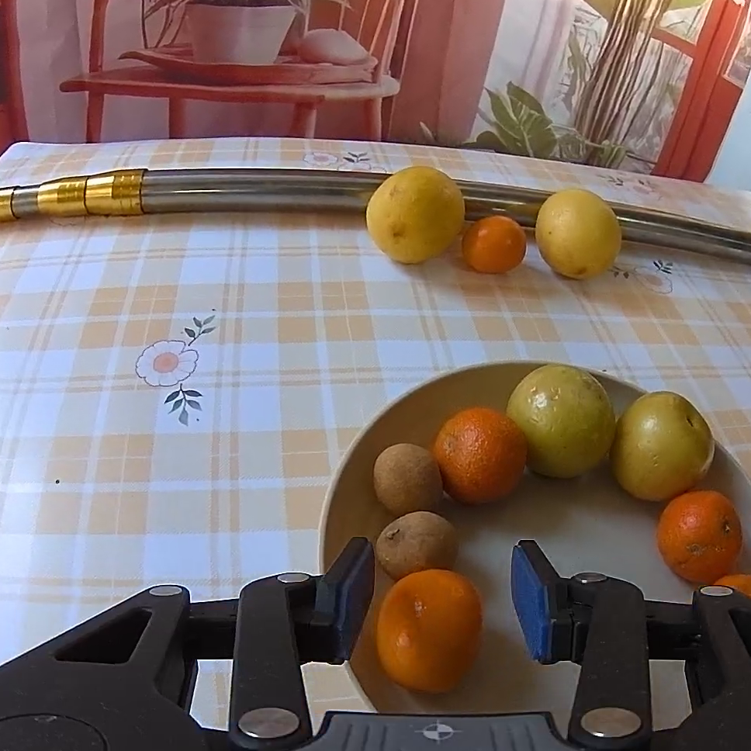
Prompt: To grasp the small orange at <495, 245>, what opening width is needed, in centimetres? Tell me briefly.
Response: In reality, the small orange at <495, 245> is 3.9 centimetres wide.

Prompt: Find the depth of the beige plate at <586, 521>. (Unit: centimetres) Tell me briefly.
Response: The beige plate at <586, 521> has a depth from the camera of 23.8 centimetres.

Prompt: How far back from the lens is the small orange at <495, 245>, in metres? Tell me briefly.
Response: The camera is separated from the small orange at <495, 245> by 0.331 metres.

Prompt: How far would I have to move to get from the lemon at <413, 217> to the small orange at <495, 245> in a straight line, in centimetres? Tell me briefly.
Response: The Euclidean distance from the lemon at <413, 217> to the small orange at <495, 245> measures 5.4 centimetres.

